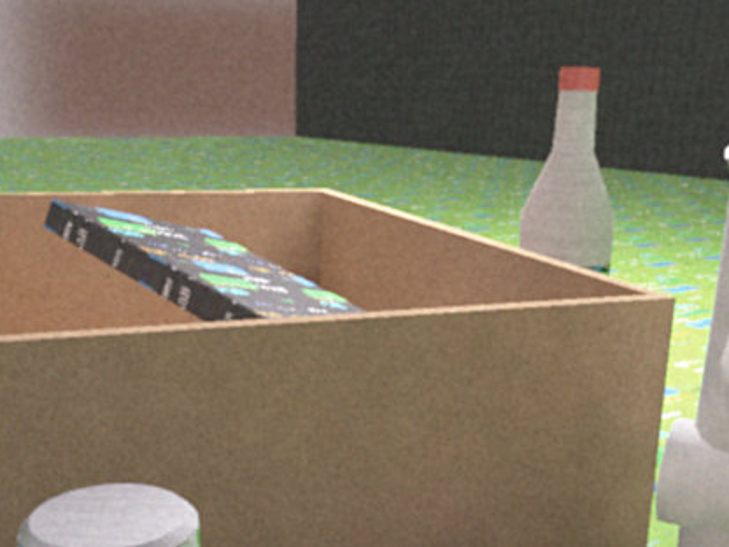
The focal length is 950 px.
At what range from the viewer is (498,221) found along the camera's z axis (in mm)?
2188

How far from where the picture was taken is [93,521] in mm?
346

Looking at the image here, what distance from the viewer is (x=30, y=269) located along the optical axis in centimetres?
97.7

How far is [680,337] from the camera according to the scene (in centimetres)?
115.5

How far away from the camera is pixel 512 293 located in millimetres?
696

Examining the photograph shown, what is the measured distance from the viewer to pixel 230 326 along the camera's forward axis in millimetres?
449
